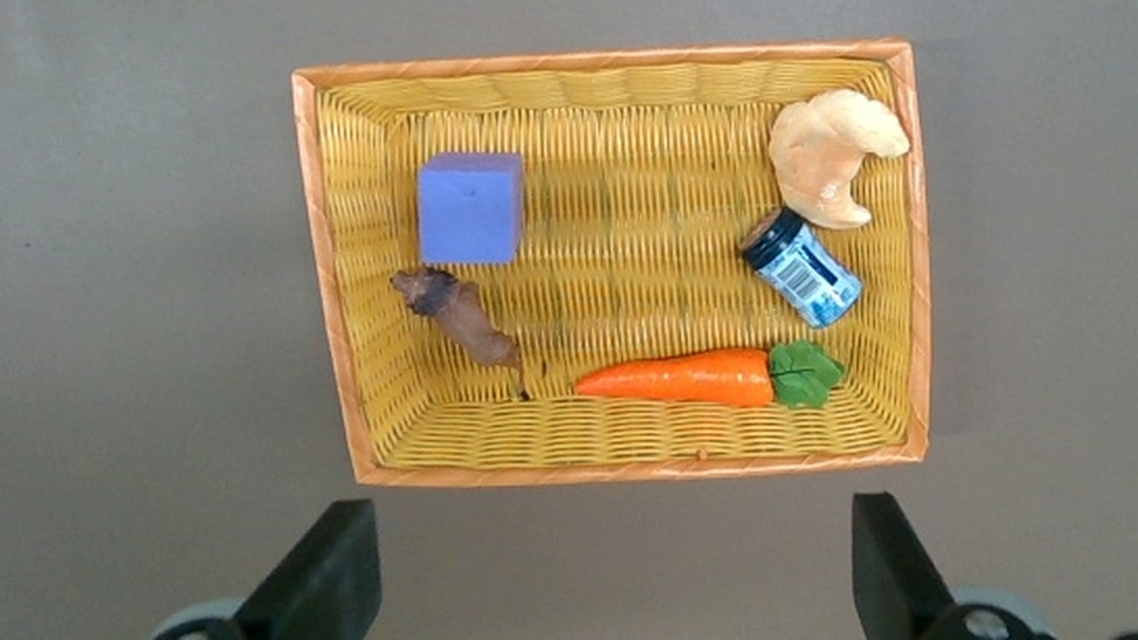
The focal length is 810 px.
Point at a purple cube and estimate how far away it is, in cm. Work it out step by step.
Location: (469, 190)
Edge pixels: (471, 153), (471, 261)
Size in the image = 261 - 153 = 108 px
Physical size ≈ 7.3 cm
Depth = focal length × physical size / size in the image = 810 × 7.3 / 108 = 54.8 cm
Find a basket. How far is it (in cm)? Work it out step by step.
Location: (640, 146)
Edge pixels: (320, 281), (926, 250)
Size in the image = √((926 - 320)² + (281 - 250)²) = 607 px
Physical size ≈ 39.2 cm
Depth = focal length × physical size / size in the image = 810 × 39.2 / 607 = 52.3 cm
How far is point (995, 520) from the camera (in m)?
0.618
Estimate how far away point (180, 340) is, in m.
0.599
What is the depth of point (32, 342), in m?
0.600
